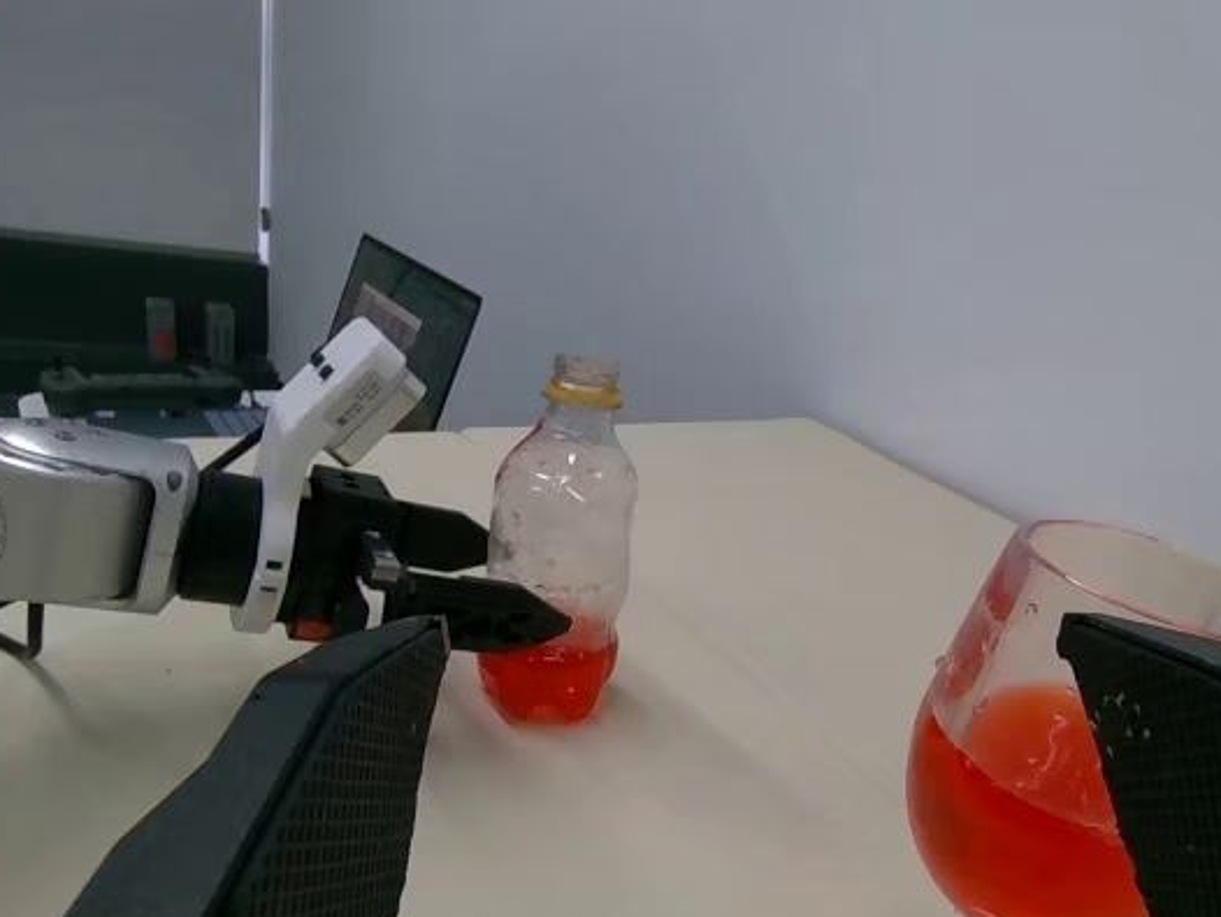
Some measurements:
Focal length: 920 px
Prompt: If this image were a map with north pointing up, which of the red drink or the bottle located at <565, 486> would lie further north?
Response: The bottle.

Prompt: Tearing strips off a print of this image starting at its top, which of the red drink or the bottle located at <565, 486> is torn away first?
Response: The bottle.

